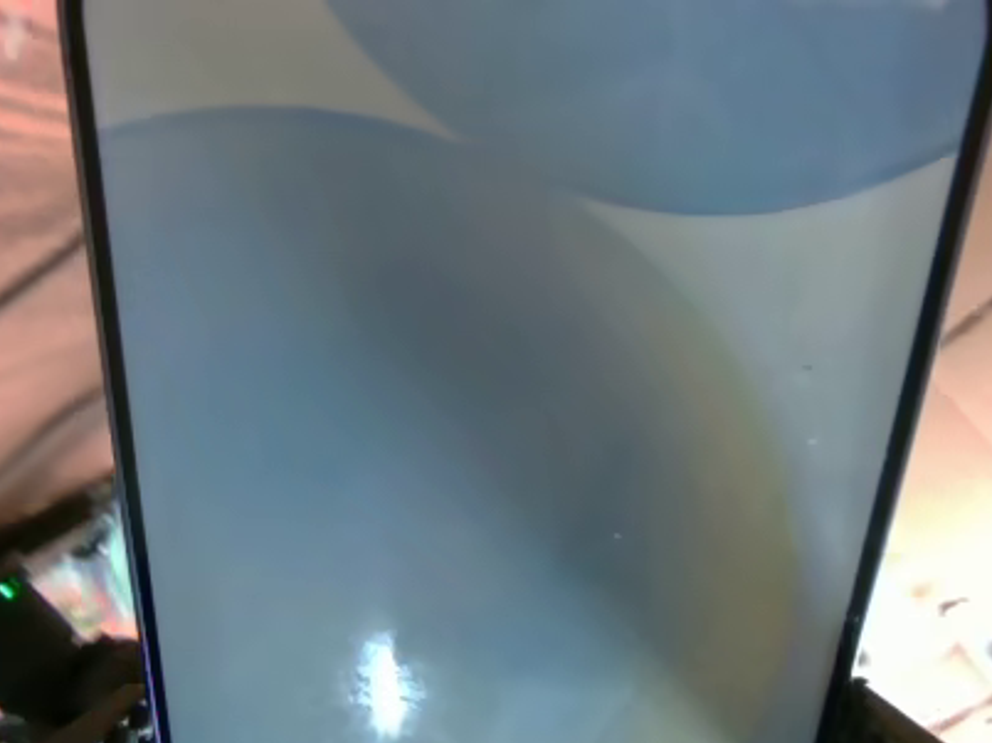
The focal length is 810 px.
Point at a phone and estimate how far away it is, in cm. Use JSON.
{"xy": [524, 245], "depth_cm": 6.8}
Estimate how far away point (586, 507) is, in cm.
7.6
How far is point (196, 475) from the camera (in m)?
0.075
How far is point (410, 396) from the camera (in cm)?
7.3
